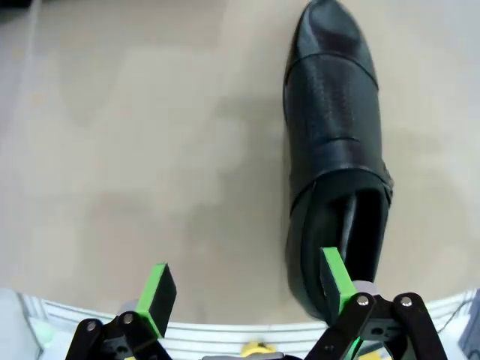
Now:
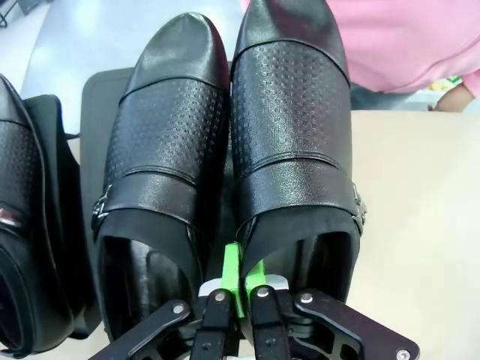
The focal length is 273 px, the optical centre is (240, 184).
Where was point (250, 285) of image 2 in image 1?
on the gripper
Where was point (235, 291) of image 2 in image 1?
on the gripper
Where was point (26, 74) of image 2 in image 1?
out of view
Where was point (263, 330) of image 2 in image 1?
on the gripper
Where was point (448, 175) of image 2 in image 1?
out of view
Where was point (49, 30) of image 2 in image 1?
out of view
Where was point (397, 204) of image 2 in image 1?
out of view
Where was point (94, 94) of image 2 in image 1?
out of view
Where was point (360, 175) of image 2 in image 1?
out of view
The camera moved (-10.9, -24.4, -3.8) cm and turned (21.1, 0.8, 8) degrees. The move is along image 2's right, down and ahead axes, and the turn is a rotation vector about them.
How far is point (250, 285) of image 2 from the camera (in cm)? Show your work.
In image 1: it moves with the camera, so can't triangulate
Depth by eye ~ 10.0 cm
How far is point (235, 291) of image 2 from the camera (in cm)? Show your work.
In image 1: it moves with the camera, so can't triangulate
Depth by eye ~ 9.9 cm
